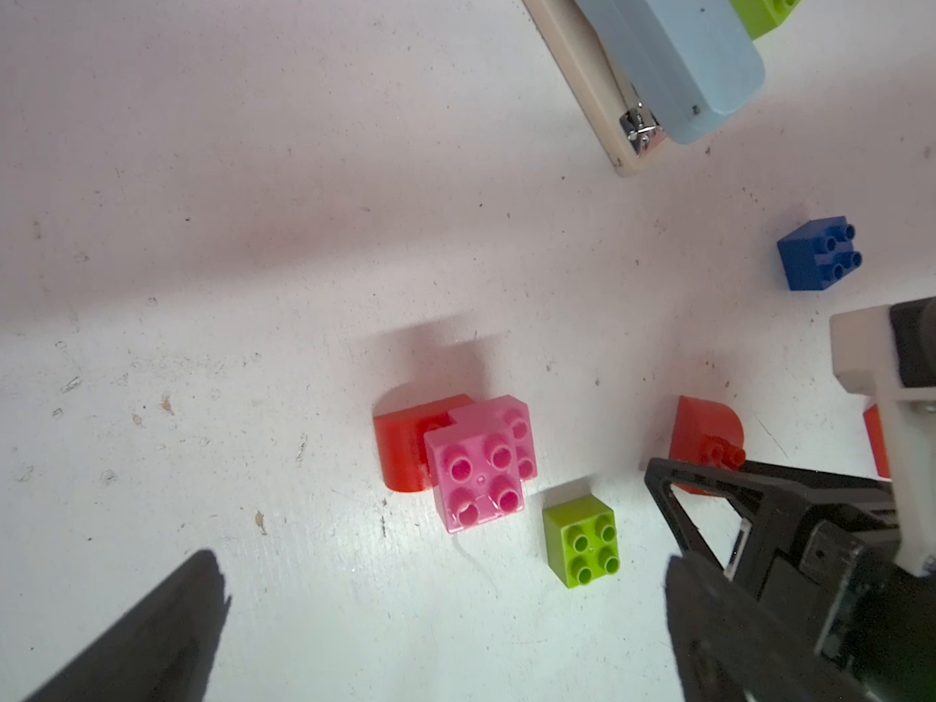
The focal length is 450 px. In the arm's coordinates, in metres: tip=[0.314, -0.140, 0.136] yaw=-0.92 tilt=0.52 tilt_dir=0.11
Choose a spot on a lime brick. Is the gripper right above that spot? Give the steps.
Lime brick: at (578, 521)
Spot straight below the gripper: (363, 431)
Gap right in the image: about 0.105 m
Gap up in the image: about -0.046 m
Image right, in the arm's axes = (cos(yaw), sin(yaw)) = (cos(-0.92), sin(-0.92)) = (0.606, -0.796)
Image up, in the arm's axes = (-sin(yaw), cos(yaw)) = (0.796, 0.606)
Move = gap right * image right + gap up * image up = 0.105 * (0.606, -0.796) + (-0.046) * (0.796, 0.606) = (0.027, -0.111) m
Target = tip + move = (0.314, -0.140) + (0.027, -0.111) = (0.341, -0.251) m
Length of the move = sqrt(0.027^2 + (-0.111)^2) = 0.114 m
Lined up (within 0.02 m)? 0.114 >= 0.02, so no
